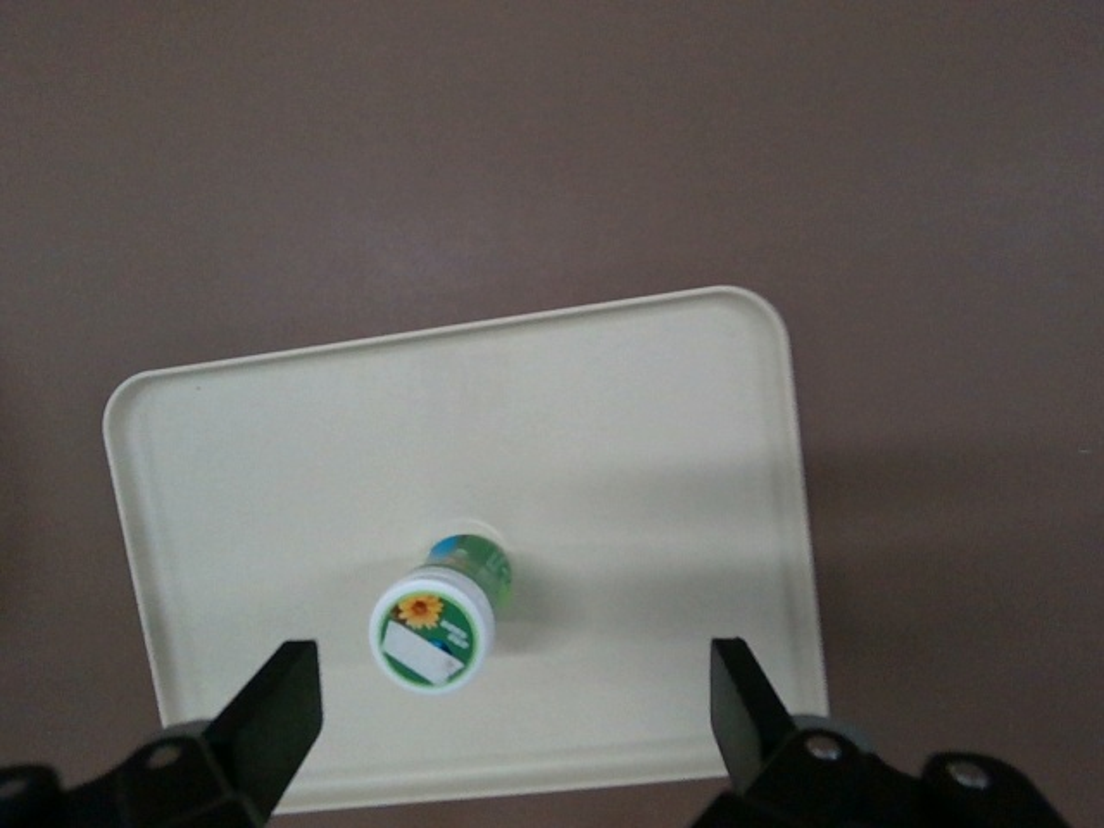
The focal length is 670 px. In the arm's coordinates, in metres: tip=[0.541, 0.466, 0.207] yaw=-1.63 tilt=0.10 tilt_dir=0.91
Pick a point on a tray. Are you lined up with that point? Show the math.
Tray: at (618, 435)
Going straight down, the gripper lands at: (576, 481)
Gap right in the picture ≈ 0.024 m
Gap up in the picture ≈ 0.025 m
Picture right, in the arm's axes = (cos(yaw), sin(yaw)) = (cos(-1.63), sin(-1.63)) = (-0.059, -0.998)
Picture up, in the arm's axes = (-sin(yaw), cos(yaw)) = (0.998, -0.059)
Move = gap right × picture right + gap up × picture up = 0.024 × (-0.059, -0.998) + 0.025 × (0.998, -0.059) = (0.024, -0.025) m
Target = tip + move = (0.541, 0.466) + (0.024, -0.025) = (0.565, 0.441) m
Length of the move = √(0.024² + (-0.025)²) = 0.035 m
Lined up (within 0.02 m)? 0.035 ≥ 0.02, so no
